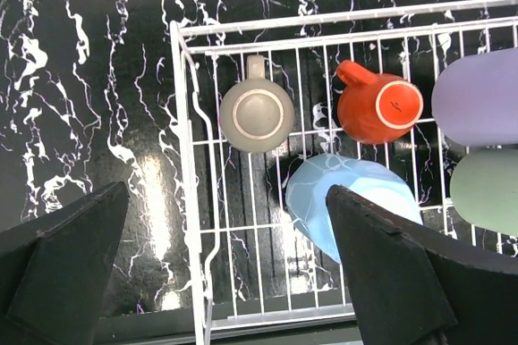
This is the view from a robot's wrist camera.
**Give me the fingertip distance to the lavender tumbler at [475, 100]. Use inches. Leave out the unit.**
9.6

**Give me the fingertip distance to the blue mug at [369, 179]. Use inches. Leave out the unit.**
4.5

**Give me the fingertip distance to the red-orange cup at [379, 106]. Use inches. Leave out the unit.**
7.0

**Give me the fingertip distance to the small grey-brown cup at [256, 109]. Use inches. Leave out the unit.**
5.3

